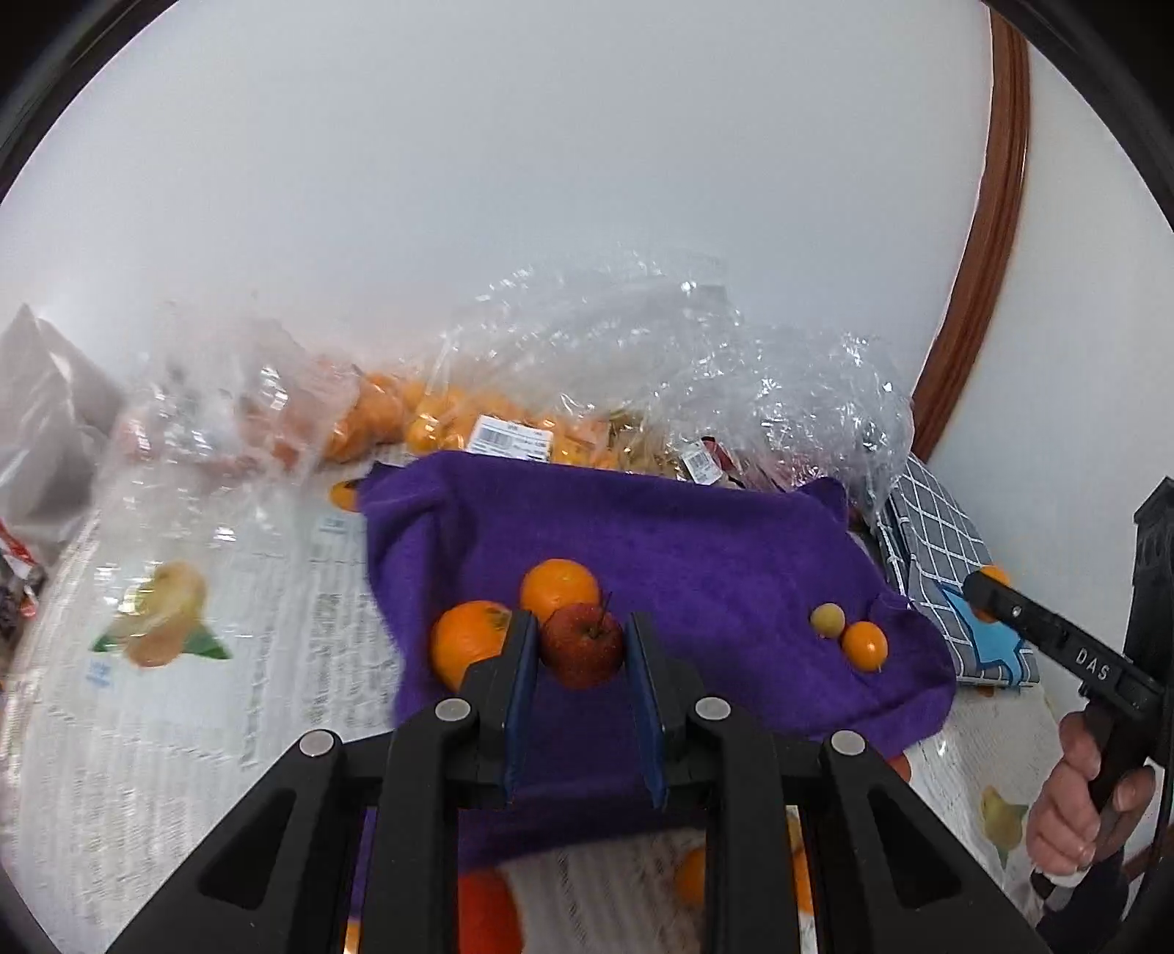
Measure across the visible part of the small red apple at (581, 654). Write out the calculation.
Actual span ≈ 2.3 cm
Edges: (575, 603), (586, 688)
Span in pixels = √((586 - 575)² + (688 - 603)²) = 86 px
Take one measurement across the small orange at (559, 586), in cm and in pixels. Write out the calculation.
Actual span ≈ 3.8 cm
Edges: (519, 600), (591, 575)
Span in pixels = √((591 - 519)² + (600 - 575)²) = 76 px
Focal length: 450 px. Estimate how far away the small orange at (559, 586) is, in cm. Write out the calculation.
Depth = focal length · actual span / span in pixels = 450 · 3.8 / 76 = 22.5 cm
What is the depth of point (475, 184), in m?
0.300
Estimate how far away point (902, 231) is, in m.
0.402
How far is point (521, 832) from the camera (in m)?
0.125
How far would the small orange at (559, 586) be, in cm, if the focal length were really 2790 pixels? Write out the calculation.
Depth = focal length · actual span / span in pixels = 2790 · 3.8 / 76 = 139.5 cm
